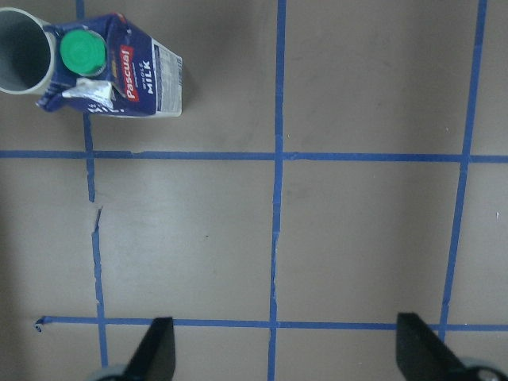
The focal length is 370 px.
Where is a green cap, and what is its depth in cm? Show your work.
Pixel: (82, 47)
Edge pixels: (60, 52), (105, 52)
Apparent size = 105 - 60 = 45 px
Physical size: about 3.3 cm
Distance from the camera = focal length * physical size / apparent size = 370 * 3.3 / 45 = 27.1 cm
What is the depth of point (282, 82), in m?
0.453
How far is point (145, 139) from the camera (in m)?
0.471
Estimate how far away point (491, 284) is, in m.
0.501
